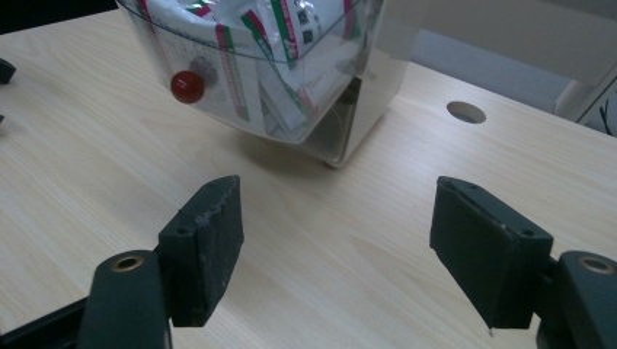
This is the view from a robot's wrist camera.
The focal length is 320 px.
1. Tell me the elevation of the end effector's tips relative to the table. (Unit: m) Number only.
0.122
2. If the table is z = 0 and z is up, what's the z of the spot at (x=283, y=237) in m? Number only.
0.000
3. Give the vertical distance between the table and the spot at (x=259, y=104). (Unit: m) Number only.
0.112
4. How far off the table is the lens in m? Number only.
0.207
